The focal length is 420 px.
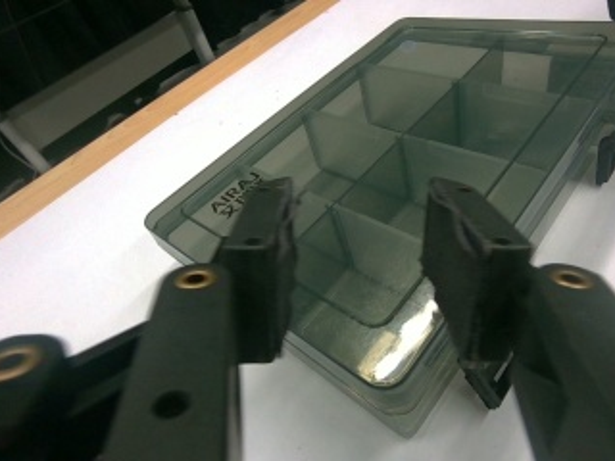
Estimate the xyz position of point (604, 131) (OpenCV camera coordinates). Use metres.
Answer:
(0.125, -0.042, 0.167)

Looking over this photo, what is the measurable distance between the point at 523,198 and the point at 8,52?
1853 mm

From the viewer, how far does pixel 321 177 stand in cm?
24.3

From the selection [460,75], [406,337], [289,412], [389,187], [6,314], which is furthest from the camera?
[6,314]

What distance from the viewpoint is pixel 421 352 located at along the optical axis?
107 millimetres

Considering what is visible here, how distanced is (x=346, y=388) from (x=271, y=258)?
87mm

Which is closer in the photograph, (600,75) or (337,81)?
(600,75)

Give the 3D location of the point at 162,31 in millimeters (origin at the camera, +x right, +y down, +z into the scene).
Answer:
(-556, -767, 1635)

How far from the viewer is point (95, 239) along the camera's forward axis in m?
0.267

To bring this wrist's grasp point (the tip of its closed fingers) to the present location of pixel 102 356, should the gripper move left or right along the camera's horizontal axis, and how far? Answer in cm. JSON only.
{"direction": "left", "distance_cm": 5.0}

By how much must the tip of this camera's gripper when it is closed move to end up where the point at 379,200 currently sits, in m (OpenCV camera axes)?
(0.016, -0.016, 0.078)

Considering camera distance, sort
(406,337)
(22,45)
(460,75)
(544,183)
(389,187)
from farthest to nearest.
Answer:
1. (22,45)
2. (460,75)
3. (389,187)
4. (544,183)
5. (406,337)

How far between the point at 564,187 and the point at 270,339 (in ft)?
0.477

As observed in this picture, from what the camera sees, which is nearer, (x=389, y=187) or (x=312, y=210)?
(x=312, y=210)

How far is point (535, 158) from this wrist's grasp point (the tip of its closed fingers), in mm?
76

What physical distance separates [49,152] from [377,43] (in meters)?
1.589

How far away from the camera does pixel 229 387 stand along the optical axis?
5.7 centimetres

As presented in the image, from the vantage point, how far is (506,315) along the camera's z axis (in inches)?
2.95

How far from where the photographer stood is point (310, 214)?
0.541ft

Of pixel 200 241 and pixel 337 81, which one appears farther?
pixel 337 81

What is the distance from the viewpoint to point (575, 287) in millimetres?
66

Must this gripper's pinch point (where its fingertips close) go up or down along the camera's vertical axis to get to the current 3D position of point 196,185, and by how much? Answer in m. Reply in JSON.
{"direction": "up", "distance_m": 0.023}

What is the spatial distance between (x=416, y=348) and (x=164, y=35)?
1.826 metres

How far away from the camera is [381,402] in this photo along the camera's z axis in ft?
0.357

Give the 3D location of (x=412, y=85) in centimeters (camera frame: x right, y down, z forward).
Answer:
(5.6, -7.8, 22.0)

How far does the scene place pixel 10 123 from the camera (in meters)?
1.343

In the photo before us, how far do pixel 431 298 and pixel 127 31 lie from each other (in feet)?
6.237
